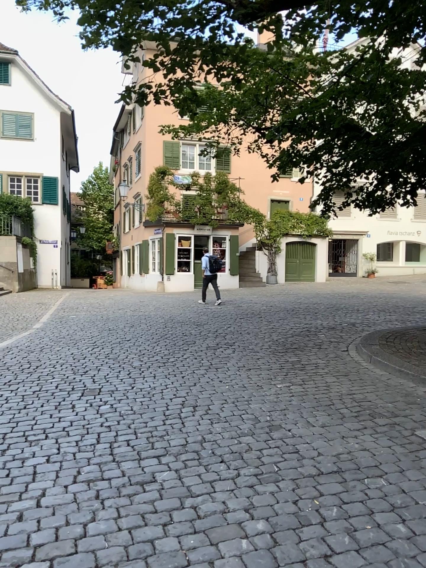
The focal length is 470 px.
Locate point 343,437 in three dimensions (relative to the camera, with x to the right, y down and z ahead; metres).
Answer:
(1.01, 1.20, 3.64)

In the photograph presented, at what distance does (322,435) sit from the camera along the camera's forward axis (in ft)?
12.1

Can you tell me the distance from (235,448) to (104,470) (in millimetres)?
945

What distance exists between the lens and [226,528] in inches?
96.8

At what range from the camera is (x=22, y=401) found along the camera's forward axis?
178 inches

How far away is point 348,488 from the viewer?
2.87m

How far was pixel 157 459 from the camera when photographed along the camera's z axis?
10.8ft

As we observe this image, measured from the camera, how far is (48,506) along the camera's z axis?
270 centimetres

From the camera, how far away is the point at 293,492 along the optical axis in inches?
111

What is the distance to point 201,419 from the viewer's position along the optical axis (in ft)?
13.4

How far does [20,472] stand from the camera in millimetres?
3117

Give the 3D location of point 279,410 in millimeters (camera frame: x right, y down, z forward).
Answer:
(592, 1156, 4250)

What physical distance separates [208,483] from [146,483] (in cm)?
39

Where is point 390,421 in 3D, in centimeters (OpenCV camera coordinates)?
(148, 117, 395)
